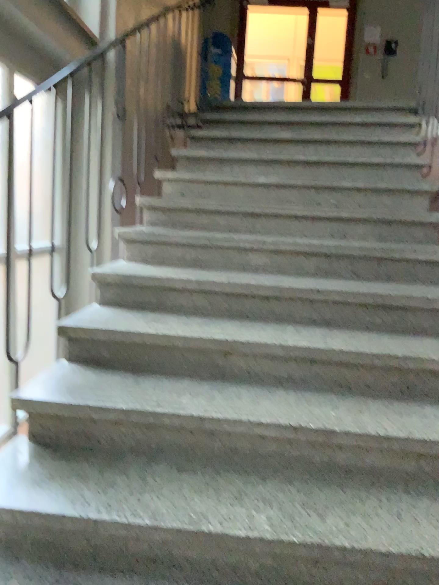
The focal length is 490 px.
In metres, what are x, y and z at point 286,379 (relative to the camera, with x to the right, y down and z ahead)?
(0.24, 0.34, 1.76)

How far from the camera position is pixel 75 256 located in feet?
7.87

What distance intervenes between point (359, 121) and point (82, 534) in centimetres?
336

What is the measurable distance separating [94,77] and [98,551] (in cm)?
244

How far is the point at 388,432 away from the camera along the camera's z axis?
1495mm

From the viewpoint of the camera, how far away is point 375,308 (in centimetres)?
203

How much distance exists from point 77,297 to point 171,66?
1.61 meters

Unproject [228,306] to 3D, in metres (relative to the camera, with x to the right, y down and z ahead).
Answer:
(0.04, 0.08, 2.04)

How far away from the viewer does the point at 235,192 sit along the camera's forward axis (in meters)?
2.91

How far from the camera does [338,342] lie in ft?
6.01

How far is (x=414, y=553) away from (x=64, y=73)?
7.65 ft

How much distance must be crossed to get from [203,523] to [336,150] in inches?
102

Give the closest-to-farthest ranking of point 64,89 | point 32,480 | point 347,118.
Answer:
point 32,480, point 64,89, point 347,118

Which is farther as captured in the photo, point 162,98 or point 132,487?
point 162,98

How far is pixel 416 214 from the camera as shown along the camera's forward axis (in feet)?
8.65

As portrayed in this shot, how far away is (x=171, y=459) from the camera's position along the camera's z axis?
1530 millimetres

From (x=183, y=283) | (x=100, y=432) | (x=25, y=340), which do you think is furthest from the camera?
(x=25, y=340)

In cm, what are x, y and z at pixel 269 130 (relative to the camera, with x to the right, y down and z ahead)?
(38, -115, 361)

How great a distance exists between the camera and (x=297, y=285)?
2.12 metres

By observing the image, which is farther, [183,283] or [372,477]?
[183,283]

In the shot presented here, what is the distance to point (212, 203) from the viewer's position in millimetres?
2830

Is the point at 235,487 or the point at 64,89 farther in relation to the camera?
the point at 64,89

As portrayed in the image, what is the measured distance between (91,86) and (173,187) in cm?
72
